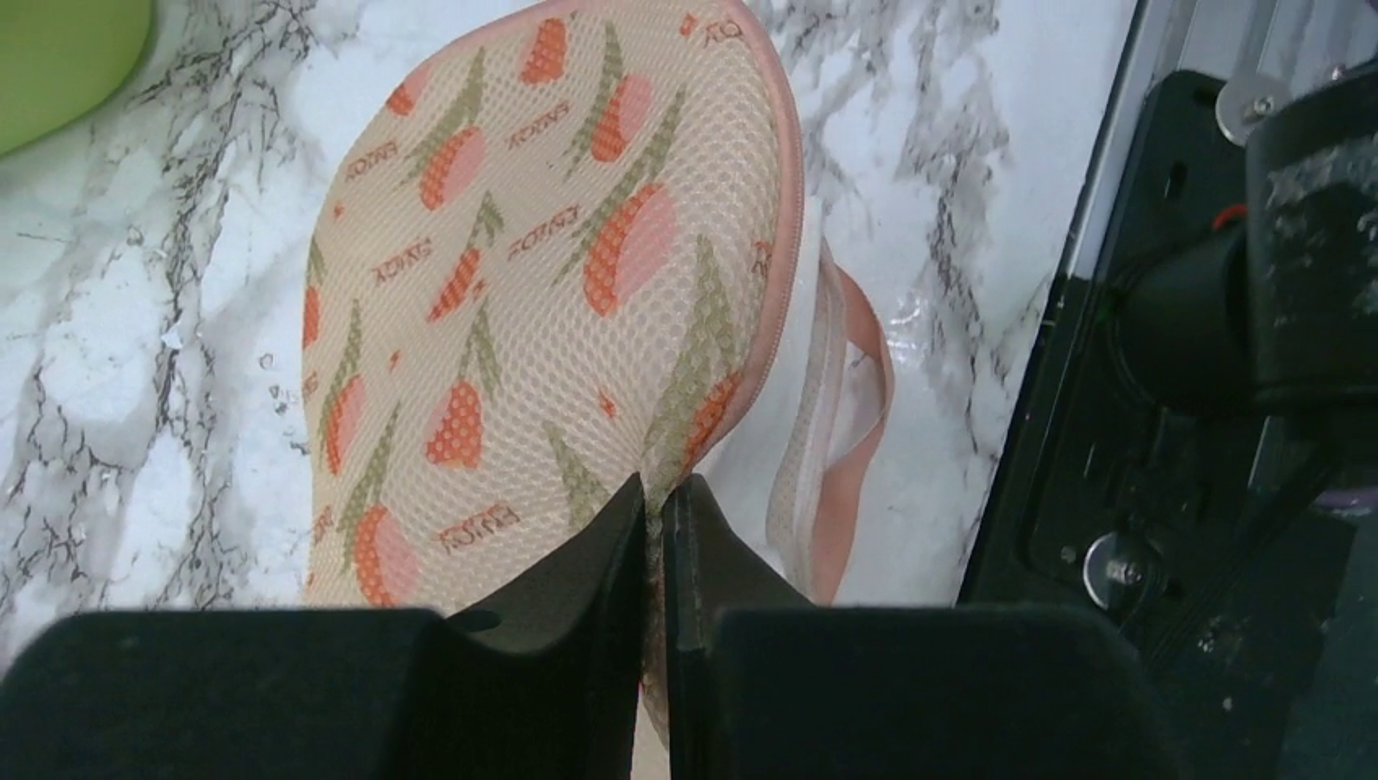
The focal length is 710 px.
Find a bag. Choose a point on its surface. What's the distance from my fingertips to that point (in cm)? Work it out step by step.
Where the fingertips would meet: at (660, 486), depth ~ 14.9 cm
Bag: at (571, 272), depth ~ 15.3 cm
Forward = object depth - fingertip depth = 15.3 - 14.9 = 0.4 cm
Right of the fingertips ~ -2.0 cm
Down from the fingertips ~ -4.6 cm
Straight-line distance = sqrt(forward**2 + right**2 + down**2) = sqrt(0.4**2 + (-2.0)**2 + (-4.6)**2) = 5.0 cm
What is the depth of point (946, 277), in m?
0.267
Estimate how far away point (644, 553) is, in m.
0.099
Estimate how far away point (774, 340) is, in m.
0.134
